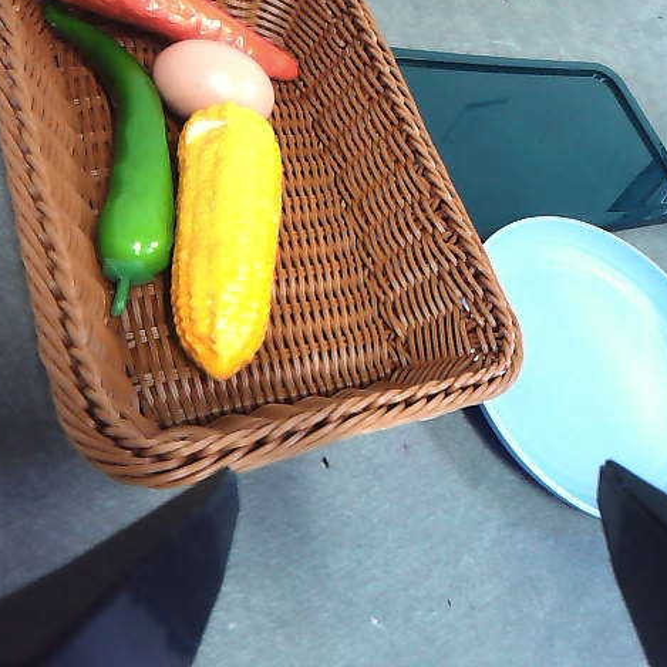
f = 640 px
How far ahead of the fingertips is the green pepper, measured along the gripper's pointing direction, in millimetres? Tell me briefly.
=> 189 mm more.
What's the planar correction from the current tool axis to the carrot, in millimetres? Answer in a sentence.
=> The move is 128 mm left and 108 mm up.
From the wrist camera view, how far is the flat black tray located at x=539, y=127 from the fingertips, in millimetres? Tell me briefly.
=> About 439 mm from the flat black tray.
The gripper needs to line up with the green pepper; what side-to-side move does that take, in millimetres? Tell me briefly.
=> Roughly 125 mm left.
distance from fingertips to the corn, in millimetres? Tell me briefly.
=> Roughly 184 mm.
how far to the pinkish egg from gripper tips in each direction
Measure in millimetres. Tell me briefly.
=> Estimate: 106 mm left, 73 mm up and 240 mm forward.
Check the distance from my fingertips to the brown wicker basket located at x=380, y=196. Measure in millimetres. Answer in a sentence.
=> The brown wicker basket is 259 mm away.
